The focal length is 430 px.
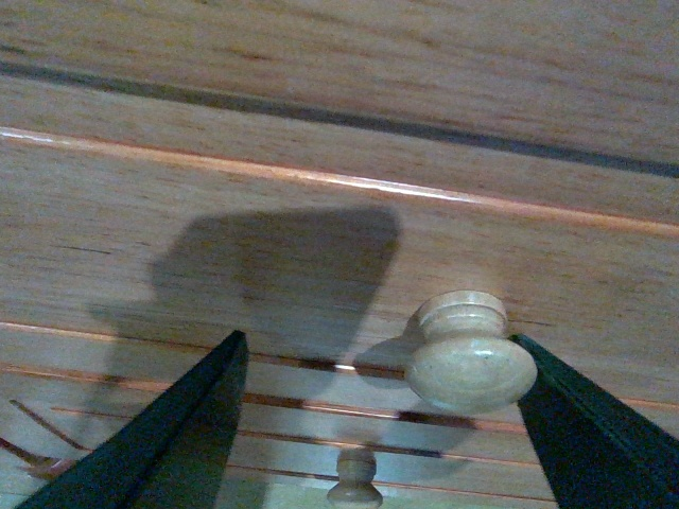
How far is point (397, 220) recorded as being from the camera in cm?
6.9

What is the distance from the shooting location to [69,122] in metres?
0.061

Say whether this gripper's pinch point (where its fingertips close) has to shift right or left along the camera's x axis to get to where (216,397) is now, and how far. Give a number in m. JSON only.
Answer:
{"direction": "left", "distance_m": 0.032}

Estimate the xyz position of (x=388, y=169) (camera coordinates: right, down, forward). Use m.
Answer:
(0.008, -0.014, 0.065)

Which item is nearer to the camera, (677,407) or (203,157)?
(203,157)

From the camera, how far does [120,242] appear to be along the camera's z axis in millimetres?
81

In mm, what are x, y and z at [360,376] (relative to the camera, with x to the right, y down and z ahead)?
(6, 34, 124)

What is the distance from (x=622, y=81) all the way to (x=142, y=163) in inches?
2.69

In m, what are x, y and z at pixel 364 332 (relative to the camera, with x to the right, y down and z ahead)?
(0.006, 0.017, 0.100)

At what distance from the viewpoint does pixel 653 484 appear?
61mm

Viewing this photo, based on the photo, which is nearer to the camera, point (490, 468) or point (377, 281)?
point (377, 281)

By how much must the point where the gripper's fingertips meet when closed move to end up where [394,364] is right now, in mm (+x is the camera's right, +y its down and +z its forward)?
(6, 7, 13)

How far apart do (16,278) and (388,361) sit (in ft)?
0.293

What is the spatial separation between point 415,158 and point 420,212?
0.010m

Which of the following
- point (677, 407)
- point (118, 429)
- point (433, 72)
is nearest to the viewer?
point (433, 72)

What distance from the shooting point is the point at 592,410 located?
0.072 m

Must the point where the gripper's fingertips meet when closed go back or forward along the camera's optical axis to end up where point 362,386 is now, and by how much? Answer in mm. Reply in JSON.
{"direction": "forward", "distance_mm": 28}

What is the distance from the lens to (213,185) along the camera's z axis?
68 mm

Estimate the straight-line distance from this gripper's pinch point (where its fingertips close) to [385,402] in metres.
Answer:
0.046

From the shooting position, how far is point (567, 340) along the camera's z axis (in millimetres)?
97

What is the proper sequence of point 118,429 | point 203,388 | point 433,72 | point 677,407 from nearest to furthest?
point 433,72 → point 203,388 → point 677,407 → point 118,429

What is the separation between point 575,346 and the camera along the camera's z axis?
9.8 centimetres

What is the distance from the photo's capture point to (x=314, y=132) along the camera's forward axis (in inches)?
2.43

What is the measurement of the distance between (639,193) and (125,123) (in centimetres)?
7.8

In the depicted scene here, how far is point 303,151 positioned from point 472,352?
0.146 feet

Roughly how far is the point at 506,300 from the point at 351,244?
0.114ft

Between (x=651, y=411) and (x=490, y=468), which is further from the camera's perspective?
(x=490, y=468)
